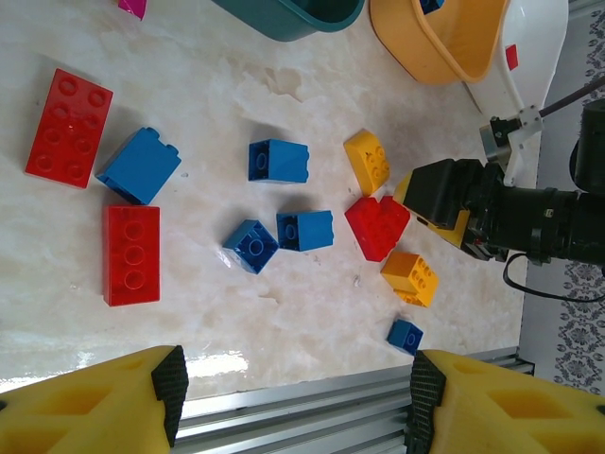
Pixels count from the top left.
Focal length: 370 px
The forward distance from the fingertips along the approach axis to the blue square brick at x=252, y=246 is 8 in.
The depth of the yellow brick at x=364, y=148 is 15 in.
